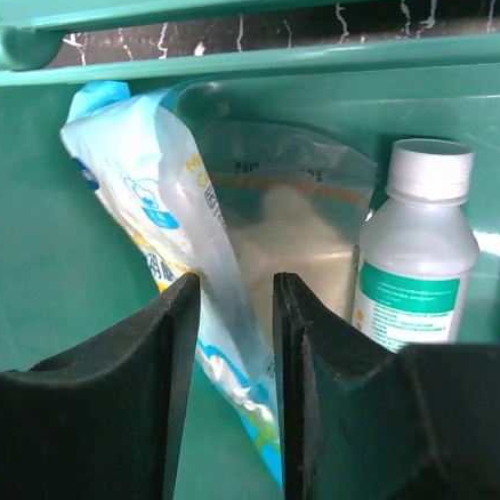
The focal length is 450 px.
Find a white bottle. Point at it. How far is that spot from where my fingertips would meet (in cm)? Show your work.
Where the fingertips would meet: at (235, 281), depth ≈ 14.9 cm
White bottle: at (420, 251), depth ≈ 16.1 cm
Forward = object depth - fingertip depth = 16.1 - 14.9 = 1.2 cm
Right of the fingertips ≈ 6.6 cm
Down from the fingertips ≈ -0.9 cm
Distance = sqrt(forward^2 + right^2 + down^2) = sqrt(1.2^2 + 6.6^2 + (-0.9)^2) = 6.8 cm
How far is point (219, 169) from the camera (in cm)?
20.7
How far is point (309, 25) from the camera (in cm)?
18.7
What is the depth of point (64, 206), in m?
0.159
